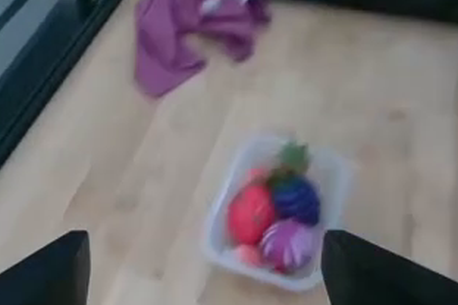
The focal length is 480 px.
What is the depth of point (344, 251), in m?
0.10
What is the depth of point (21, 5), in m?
2.31
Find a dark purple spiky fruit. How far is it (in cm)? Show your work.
Position in the image: (295, 197)
Edges: (274, 205), (319, 197)
Apparent size = √((319 - 274)² + (205 - 197)²) = 46 px
Physical size ≈ 4.8 cm
Depth = focal length × physical size / apparent size = 480 × 4.8 / 46 = 50.1 cm
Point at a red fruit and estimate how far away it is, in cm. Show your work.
Position in the image: (253, 214)
Edges: (251, 185), (251, 244)
Apparent size = 244 - 185 = 59 px
Physical size ≈ 6.2 cm
Depth = focal length × physical size / apparent size = 480 × 6.2 / 59 = 50.4 cm
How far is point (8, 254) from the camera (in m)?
0.54
